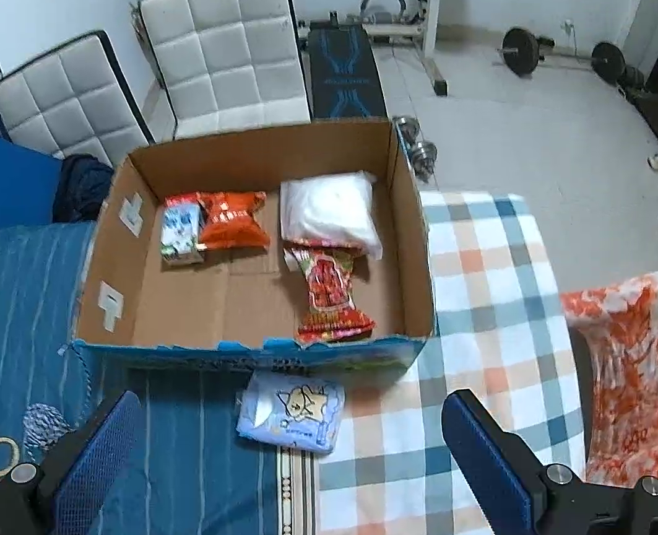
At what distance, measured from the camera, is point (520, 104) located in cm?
170.0

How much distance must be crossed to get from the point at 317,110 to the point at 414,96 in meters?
0.57

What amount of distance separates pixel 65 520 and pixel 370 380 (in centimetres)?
35.7

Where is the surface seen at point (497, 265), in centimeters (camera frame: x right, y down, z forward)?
(21.2, -0.4, 44.6)

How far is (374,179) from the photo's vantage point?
0.46m

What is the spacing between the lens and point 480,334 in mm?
407

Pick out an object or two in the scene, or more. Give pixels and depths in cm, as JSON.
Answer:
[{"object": "orange snack bag", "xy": [230, 219], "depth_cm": 42.5}, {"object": "open cardboard box", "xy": [410, 235], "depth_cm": 38.2}, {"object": "light blue tissue pack", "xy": [293, 413], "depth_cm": 34.9}, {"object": "red patterned bag", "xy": [329, 298], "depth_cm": 38.2}, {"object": "white pillow-like bag", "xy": [333, 213], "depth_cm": 40.6}, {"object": "white-green pack", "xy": [179, 229], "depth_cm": 43.9}]

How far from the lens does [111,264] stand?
15.18 inches

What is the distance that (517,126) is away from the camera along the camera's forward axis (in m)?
1.61

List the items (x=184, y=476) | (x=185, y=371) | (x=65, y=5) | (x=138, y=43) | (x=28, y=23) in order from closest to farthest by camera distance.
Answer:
(x=184, y=476), (x=185, y=371), (x=28, y=23), (x=65, y=5), (x=138, y=43)

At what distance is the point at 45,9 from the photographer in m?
0.80

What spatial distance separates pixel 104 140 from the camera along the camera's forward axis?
885 millimetres

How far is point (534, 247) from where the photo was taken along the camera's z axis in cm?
46.0

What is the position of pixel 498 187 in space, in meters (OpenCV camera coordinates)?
(0.696, -0.326, 1.428)

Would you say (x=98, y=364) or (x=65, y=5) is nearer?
(x=98, y=364)

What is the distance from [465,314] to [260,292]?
239 mm

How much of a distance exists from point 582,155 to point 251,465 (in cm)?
196.6
